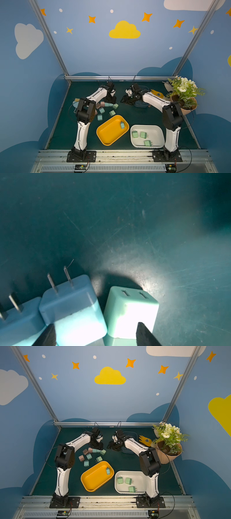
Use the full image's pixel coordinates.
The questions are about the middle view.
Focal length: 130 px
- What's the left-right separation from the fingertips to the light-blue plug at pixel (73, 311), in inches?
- Left: 0.7in.
